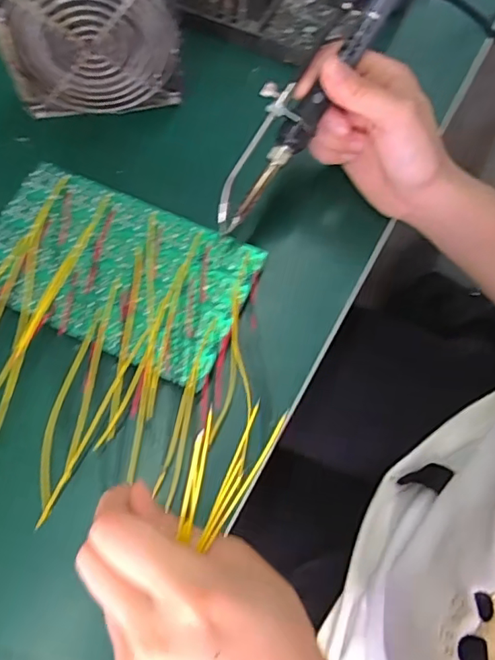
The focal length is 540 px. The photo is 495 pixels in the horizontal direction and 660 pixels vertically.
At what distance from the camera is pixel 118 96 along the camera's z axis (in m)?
0.389

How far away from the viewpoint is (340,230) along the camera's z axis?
0.391m

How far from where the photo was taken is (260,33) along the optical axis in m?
0.424

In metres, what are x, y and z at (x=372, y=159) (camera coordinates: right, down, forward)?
(0.082, -0.114, 0.360)

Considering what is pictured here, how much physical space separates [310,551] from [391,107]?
33.0 cm

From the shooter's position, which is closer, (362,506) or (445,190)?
(445,190)

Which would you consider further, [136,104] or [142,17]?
[136,104]

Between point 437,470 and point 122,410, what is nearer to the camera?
point 122,410

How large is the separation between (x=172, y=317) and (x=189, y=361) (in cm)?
3.1

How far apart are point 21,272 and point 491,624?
0.317m

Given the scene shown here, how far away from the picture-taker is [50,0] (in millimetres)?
313

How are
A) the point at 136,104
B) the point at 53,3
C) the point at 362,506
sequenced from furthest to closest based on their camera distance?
1. the point at 362,506
2. the point at 136,104
3. the point at 53,3

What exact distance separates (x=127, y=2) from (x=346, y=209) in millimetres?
196

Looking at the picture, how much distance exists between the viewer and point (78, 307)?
0.331 metres

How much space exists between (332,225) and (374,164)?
5.1 centimetres

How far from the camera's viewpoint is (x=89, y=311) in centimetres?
33.1

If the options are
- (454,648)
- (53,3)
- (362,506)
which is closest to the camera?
(454,648)

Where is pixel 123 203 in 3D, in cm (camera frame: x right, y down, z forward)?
(-8.6, -8.7, 35.9)

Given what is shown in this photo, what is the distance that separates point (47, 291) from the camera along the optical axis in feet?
1.090

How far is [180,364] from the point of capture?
0.322 metres

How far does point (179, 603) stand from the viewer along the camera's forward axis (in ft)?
0.629

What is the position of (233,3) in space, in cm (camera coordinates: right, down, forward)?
(-1.2, -25.5, 40.9)

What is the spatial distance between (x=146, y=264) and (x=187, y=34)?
0.221 metres
